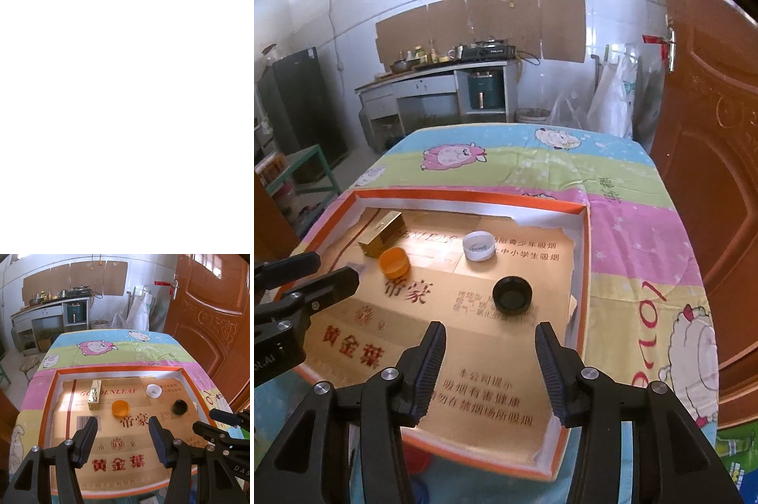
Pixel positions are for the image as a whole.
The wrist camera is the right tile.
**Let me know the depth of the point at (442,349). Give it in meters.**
0.106

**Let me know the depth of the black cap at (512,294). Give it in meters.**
0.184

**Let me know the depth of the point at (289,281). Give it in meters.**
0.125

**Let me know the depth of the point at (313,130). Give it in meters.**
1.616

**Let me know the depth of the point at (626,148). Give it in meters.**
0.408

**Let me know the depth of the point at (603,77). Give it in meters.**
1.039

